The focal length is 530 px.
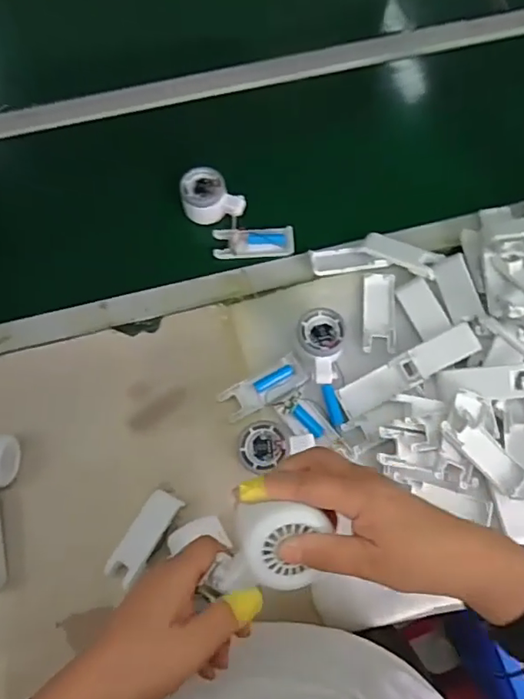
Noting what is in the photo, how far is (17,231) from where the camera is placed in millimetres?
1224

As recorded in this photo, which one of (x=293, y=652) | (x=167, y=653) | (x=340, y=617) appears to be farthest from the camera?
(x=340, y=617)

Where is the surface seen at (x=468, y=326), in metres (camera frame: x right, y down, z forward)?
(0.243, -0.027, 0.622)

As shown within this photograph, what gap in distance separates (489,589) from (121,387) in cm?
46.0

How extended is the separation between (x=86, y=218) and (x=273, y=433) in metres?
0.976

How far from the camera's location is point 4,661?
0.539 m

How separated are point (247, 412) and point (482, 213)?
40.3 centimetres

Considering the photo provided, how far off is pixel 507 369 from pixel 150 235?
99.7 cm

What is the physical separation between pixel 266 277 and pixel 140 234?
778 millimetres

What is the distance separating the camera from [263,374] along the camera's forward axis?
24.93 inches

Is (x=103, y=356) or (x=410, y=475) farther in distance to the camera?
(x=103, y=356)

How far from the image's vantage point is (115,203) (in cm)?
129.4

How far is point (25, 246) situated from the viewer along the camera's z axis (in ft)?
4.078

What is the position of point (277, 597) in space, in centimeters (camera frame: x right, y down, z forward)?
(1.7, 26.3, 55.9)

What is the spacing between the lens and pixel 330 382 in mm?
608

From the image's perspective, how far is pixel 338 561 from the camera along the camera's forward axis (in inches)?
12.22

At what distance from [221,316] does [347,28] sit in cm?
71.7

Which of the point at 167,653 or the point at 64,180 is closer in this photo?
the point at 167,653

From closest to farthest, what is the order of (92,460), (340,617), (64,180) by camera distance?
(340,617) → (92,460) → (64,180)

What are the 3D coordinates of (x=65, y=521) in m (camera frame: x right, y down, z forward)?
(-0.219, 0.191, 0.587)

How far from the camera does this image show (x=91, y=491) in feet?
1.964

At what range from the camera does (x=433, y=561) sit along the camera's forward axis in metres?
0.306

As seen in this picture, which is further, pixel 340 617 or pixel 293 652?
pixel 340 617
